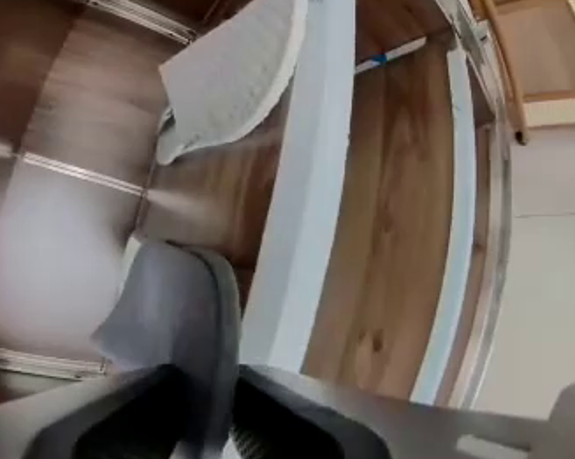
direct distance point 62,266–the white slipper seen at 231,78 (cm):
41.4
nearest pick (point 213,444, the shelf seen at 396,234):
point 213,444
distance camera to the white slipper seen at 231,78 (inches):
6.1
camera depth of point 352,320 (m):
0.407
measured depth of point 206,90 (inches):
7.0
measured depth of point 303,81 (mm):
139
